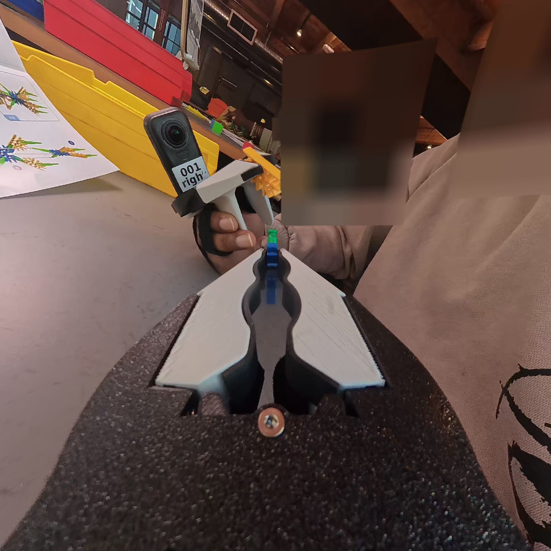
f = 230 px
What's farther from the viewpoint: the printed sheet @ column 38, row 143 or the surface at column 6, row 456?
the printed sheet @ column 38, row 143
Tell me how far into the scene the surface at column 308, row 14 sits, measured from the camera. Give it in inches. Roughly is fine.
162 in
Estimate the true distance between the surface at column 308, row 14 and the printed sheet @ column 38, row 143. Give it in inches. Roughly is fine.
234 in
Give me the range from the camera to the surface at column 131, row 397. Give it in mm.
60 mm
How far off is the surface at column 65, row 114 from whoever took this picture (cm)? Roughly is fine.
35 cm
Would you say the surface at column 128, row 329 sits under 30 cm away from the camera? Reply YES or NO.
YES
